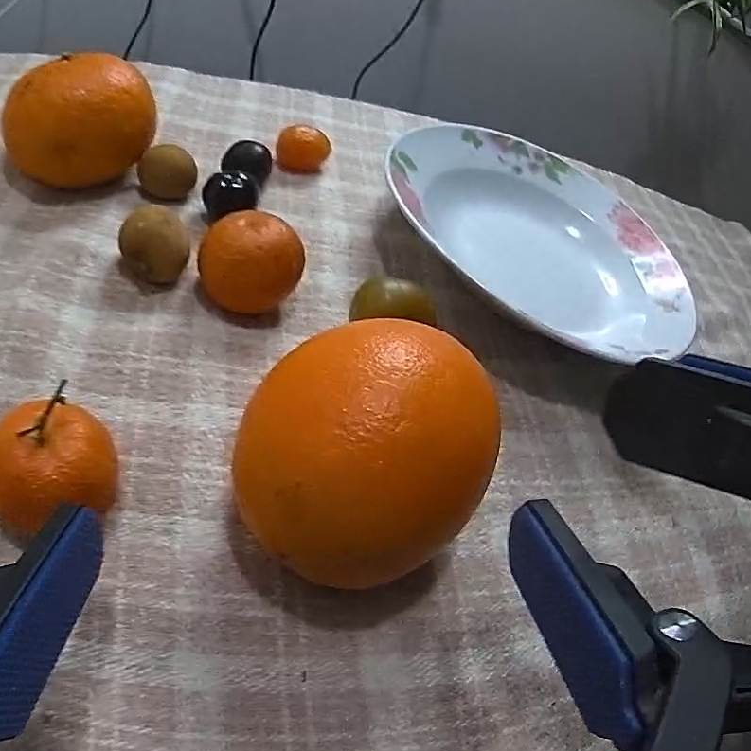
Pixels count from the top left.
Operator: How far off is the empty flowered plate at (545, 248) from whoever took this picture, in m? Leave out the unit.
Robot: 0.301
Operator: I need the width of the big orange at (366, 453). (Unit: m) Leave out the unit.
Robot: 0.062
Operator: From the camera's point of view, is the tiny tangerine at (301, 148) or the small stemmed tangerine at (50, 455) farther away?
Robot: tiny tangerine
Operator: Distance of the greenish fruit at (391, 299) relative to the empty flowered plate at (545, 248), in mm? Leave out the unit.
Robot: 144
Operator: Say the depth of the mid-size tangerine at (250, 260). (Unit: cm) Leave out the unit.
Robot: 20.1
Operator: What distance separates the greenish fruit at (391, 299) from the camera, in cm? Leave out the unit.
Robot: 20.5
